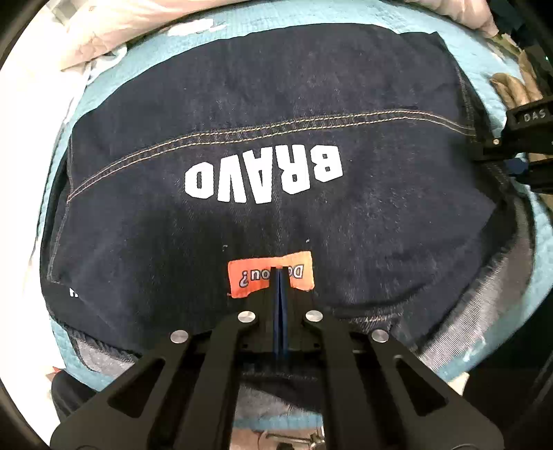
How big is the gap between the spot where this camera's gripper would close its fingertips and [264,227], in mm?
34

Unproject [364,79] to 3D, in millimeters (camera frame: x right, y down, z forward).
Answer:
(81, -131, 144)

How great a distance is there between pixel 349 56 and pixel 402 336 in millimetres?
248

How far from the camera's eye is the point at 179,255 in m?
0.137

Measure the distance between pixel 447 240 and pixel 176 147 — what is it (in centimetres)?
22.2

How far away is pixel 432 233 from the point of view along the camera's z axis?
11.7 centimetres

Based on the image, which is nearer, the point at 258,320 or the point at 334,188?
the point at 258,320

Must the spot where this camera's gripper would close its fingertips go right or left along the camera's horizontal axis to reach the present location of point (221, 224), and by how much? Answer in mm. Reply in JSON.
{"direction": "left", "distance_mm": 35}

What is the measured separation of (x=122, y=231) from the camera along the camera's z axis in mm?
148

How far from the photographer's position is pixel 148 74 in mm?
187

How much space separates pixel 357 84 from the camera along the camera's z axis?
0.144 m

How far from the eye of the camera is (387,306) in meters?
0.118

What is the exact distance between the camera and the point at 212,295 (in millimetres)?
128

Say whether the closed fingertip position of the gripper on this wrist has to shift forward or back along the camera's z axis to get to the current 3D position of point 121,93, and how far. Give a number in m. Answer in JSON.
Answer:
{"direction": "forward", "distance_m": 0.059}

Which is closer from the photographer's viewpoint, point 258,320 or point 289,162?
point 258,320

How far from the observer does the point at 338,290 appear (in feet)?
0.406

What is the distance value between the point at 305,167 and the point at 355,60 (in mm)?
135

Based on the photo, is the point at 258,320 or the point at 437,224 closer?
the point at 258,320

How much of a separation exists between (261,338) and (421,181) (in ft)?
0.470

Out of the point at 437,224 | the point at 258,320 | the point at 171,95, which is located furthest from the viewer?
the point at 171,95

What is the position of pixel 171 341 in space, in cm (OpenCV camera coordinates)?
(-3.9, 4.3, 6.4)

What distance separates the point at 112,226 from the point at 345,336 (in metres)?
0.196

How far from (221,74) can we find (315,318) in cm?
21.1

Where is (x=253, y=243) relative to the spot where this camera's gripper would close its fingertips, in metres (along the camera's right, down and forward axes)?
(-0.013, -0.024, 0.003)

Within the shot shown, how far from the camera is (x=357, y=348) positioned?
66mm

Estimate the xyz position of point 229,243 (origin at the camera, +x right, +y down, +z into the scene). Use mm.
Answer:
(-30, 11, 135)

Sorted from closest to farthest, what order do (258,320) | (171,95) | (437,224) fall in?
(258,320)
(437,224)
(171,95)
